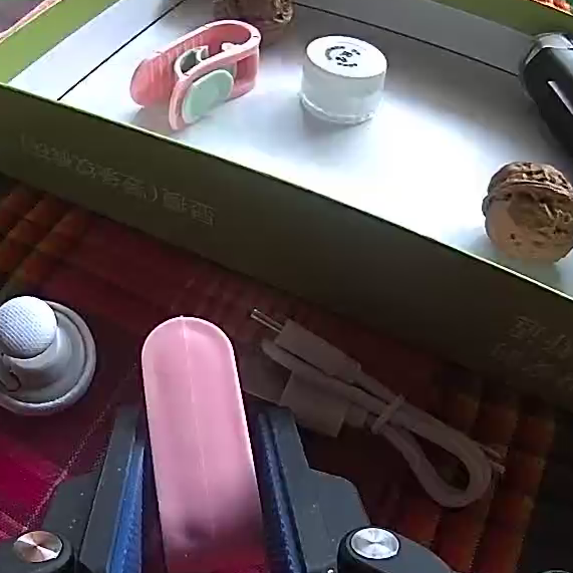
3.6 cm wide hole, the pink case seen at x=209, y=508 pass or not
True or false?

true

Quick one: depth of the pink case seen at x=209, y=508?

9.9 cm

